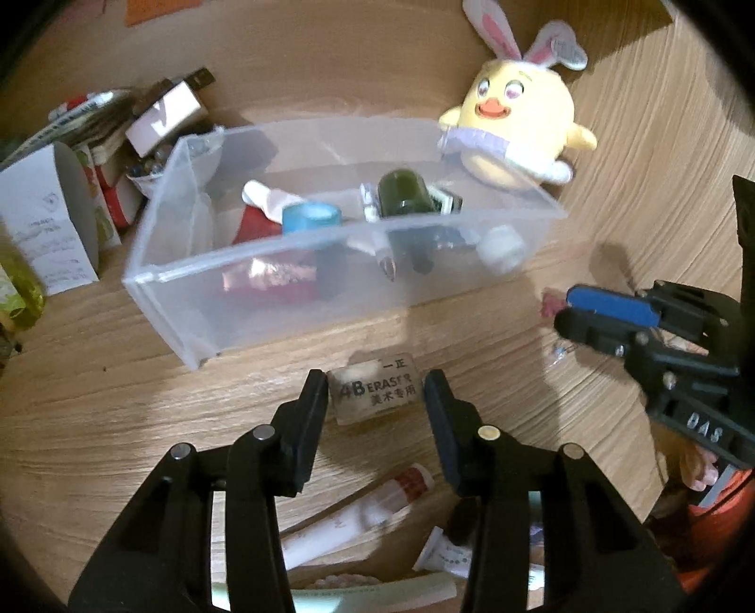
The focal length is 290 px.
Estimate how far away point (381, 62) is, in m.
0.258
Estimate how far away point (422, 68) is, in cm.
27.7
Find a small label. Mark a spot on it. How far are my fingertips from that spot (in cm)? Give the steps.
Where the fingertips would meet: at (376, 380), depth ≈ 13.1 cm
Small label: at (376, 386), depth ≈ 12.0 cm
Ahead = object depth − fingertip depth = 12.0 − 13.1 = -1.1 cm
Right of the fingertips ≈ 0.0 cm
Down from the fingertips ≈ 0.0 cm
Total distance = √(ahead² + right² + down²) = √((-1.1)² + 0.0² + 0.0²) = 1.1 cm
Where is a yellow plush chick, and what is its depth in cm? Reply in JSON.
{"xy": [517, 101], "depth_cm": 22.9}
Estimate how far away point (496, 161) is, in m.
0.216
